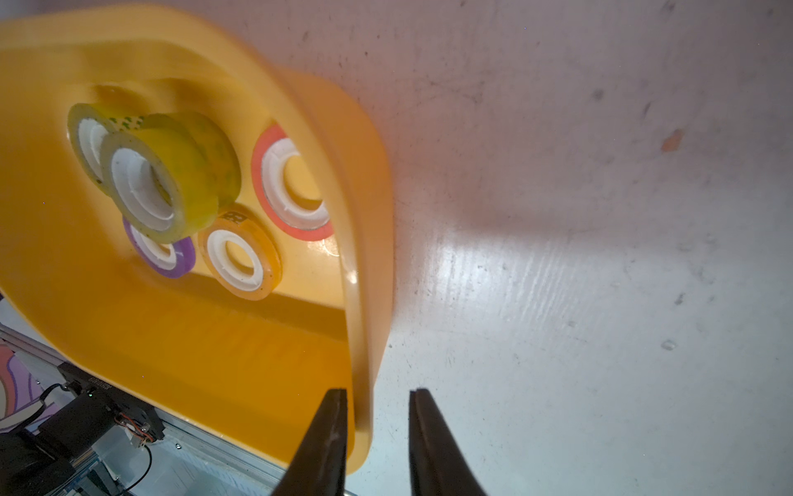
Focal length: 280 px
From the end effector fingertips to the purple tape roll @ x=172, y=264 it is 19 centimetres.
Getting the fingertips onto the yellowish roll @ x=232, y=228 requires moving 9 centimetres left, 3 centimetres up and 8 centimetres forward.
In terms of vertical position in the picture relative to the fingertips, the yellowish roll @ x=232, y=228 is further up.
